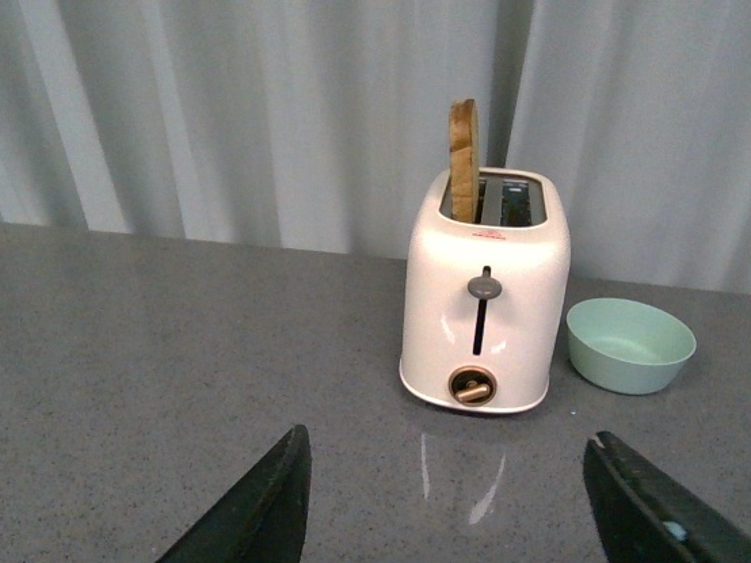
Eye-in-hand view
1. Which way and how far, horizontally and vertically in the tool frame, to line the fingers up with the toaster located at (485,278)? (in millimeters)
right 53; down 86
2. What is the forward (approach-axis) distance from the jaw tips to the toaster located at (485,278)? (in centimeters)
26.6
